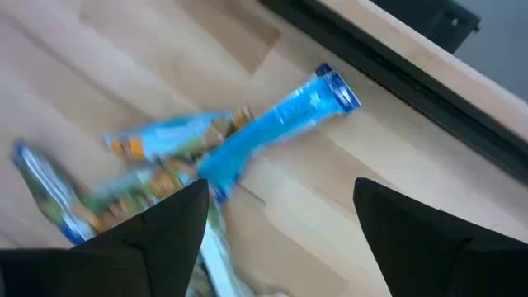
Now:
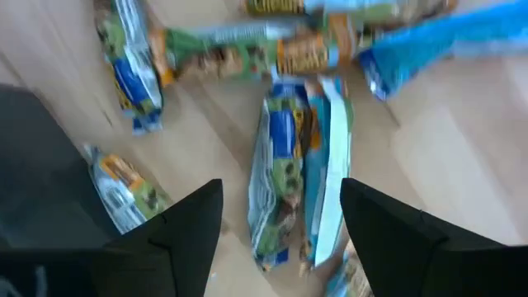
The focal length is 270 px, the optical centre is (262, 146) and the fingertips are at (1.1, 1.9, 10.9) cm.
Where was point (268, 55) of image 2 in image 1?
[148, 192]
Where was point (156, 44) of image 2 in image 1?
[80, 206]
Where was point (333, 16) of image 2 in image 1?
[168, 160]
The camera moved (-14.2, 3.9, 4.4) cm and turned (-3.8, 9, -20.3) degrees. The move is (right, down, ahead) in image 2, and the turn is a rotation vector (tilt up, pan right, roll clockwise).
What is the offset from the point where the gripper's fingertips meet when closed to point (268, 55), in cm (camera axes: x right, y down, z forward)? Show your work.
In image 1: (148, 192)
Lens distortion: small
With the camera's turn undone = (148, 192) rotated by (3.8, -9, 20.3) degrees = (89, 124)
Disparity in x = 89 - 268 = -179 px
Pixels from centre = 89 - 262 = -173 px
Depth = (focal length · move right - pixels from centre · move ahead) / disparity = (270 · (-14.2) - (-173) · 4.4) / (-179) = (-3834 - (-761.2)) / (-179) = -3072.8 / (-179) = 17.2 cm
Right of the camera = (x - centre x) · depth / focal length = (268 - 262) · 17.2 / 270 = 0.4 cm
Down from the camera = (y - centre y) · depth / focal length = (55 - 146) · 17.2 / 270 = -5.8 cm
Offset = (right, down, depth) - fingertips = (0.4, -5.8, 17.2) - (1.1, 1.9, 10.9) = (-0.7, -7.7, 6.3) cm
Between the fingers? no
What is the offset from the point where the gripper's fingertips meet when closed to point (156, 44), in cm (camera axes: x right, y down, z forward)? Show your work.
In image 1: (80, 206)
Lens distortion: small
With the camera's turn undone = (80, 206) rotated by (3.8, -9, 20.3) degrees = (4, 111)
Disparity in x = 4 - 156 = -152 px
Pixels from centre = 4 - 262 = -258 px
Depth = (focal length · move right - pixels from centre · move ahead) / disparity = (270 · (-14.2) - (-258) · 4.4) / (-152) = (-3834 - (-1135.2)) / (-152) = -2698.8 / (-152) = 17.8 cm
Right of the camera = (x - centre x) · depth / focal length = (156 - 262) · 17.8 / 270 = -7.0 cm
Down from the camera = (y - centre y) · depth / focal length = (44 - 146) · 17.8 / 270 = -6.7 cm
Offset = (right, down, depth) - fingertips = (-7.0, -6.7, 17.8) - (1.1, 1.9, 10.9) = (-8.1, -8.6, 6.9) cm
Between the fingers? no
